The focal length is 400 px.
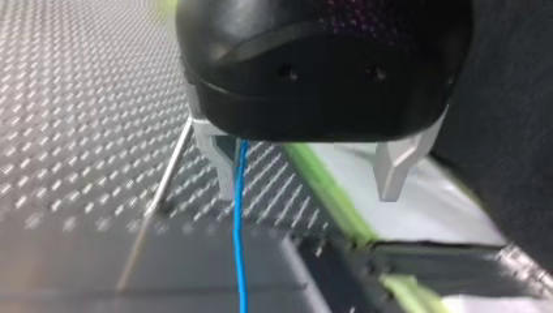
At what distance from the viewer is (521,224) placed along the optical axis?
0.599 m

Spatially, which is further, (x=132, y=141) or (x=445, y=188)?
(x=445, y=188)

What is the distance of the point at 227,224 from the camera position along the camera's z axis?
0.327 meters

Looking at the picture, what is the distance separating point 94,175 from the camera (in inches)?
11.84

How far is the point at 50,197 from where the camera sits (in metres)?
0.263

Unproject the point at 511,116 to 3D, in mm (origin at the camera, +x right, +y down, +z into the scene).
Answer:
(413, -93, 711)

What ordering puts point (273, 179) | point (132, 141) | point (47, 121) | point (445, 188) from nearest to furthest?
point (47, 121) → point (132, 141) → point (273, 179) → point (445, 188)

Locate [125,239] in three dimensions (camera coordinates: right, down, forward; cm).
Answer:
(-10.3, 4.7, 26.4)

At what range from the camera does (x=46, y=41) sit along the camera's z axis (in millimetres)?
447

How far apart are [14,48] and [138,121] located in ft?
0.482

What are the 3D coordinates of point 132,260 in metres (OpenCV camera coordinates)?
(-0.094, 0.058, 0.253)

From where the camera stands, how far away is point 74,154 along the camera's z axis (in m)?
0.309

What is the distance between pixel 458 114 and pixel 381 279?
0.575 m

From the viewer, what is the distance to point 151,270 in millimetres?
254

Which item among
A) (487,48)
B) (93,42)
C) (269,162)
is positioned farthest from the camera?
(487,48)

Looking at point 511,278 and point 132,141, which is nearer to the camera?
point 132,141

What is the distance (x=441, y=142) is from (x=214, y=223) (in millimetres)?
672

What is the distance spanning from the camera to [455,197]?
69.4cm

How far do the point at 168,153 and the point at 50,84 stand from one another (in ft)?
0.427

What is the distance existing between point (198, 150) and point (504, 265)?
444 mm

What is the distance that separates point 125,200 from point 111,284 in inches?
3.10

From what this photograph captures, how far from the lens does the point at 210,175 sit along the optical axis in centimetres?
37.6

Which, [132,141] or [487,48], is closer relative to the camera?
[132,141]
